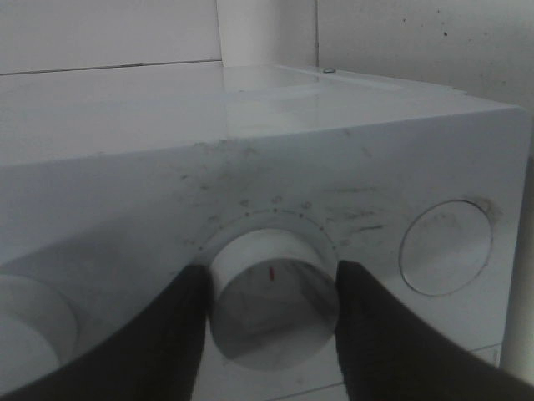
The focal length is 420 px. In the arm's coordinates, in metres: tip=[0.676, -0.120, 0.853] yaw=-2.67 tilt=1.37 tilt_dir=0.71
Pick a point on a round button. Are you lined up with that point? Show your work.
Round button: at (445, 247)
Spot straight below the gripper: (267, 292)
Gap right in the image ≈ -0.009 m (as if seen from straight overhead; perspective puts the point's pixel right of the landing spot)
Gap up in the image ≈ -0.003 m
Image right, in the arm's axes = (cos(yaw), sin(yaw)) = (cos(-2.67), sin(-2.67)) = (-0.891, -0.454)
Image up, in the arm's axes = (-sin(yaw), cos(yaw)) = (0.454, -0.891)
Move = gap right × image right + gap up × image up = -0.009 × (-0.891, -0.454) + (-0.003) × (0.454, -0.891) = (0.007, 0.007) m
Target = tip + move = (0.676, -0.120) + (0.007, 0.007) = (0.683, -0.113) m
Distance to move = √(0.007² + 0.007²) = 0.010 m
Lined up (within 0.02 m)? 0.010 < 0.02, so yes
